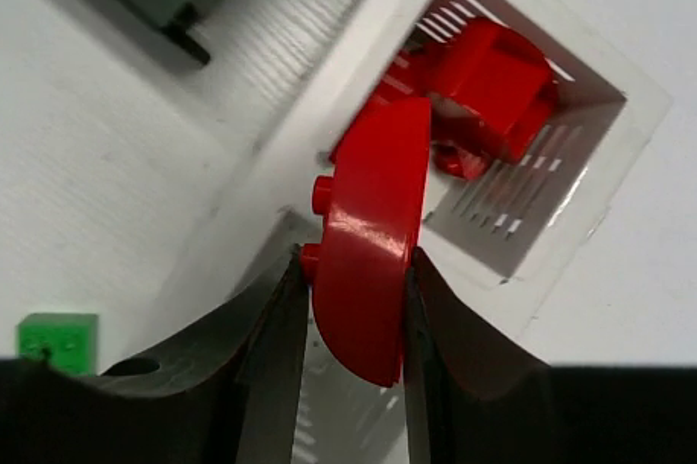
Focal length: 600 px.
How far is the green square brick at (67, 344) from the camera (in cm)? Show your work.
Real size ~ 3.5 cm
Opposite edges: (17, 344), (96, 344)
Size in the image = 96 - 17 = 79 px
Depth = focal length * real size / size in the image = 600 * 3.5 / 79 = 26.6 cm
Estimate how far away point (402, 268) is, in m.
0.12
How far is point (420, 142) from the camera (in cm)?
13.2
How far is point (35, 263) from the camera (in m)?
0.29
